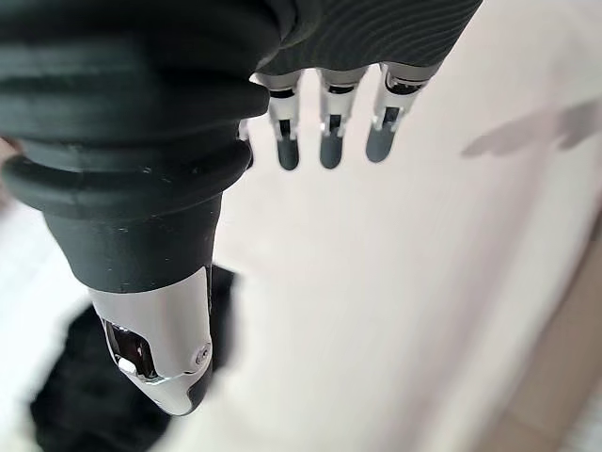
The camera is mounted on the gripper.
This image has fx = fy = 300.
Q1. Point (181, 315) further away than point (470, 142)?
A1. nope

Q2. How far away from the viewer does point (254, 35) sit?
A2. 2.1 in

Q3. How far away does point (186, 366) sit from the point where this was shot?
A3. 3.1 in

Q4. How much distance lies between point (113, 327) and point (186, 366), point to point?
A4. 0.9 in

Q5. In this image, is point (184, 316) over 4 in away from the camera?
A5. nope

